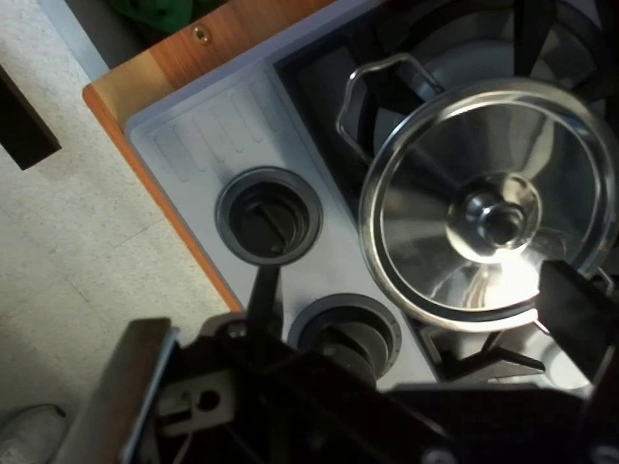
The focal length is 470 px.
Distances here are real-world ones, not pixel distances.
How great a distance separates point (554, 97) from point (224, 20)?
0.139m

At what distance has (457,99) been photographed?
0.160 meters

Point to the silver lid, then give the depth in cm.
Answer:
(420, 187), 17.3 cm

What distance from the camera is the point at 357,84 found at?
201mm

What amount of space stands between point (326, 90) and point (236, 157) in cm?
5.0

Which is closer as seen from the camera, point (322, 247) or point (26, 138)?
point (322, 247)

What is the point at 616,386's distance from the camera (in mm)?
83

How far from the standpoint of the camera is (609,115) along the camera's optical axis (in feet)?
0.647

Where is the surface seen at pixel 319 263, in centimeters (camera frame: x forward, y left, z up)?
(23.5, -0.5, -1.6)

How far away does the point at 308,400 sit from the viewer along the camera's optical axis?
0.083 metres

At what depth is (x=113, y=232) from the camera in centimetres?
95.4

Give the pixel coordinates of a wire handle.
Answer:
(346, 97)

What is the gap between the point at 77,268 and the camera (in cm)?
98.6

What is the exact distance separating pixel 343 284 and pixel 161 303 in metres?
0.850

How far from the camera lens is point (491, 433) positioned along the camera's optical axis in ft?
0.267

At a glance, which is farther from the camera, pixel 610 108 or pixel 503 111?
pixel 610 108

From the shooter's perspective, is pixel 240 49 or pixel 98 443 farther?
pixel 240 49

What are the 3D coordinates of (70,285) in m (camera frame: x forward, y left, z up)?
(1.001, 0.488, -0.109)

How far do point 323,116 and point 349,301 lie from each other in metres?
0.092
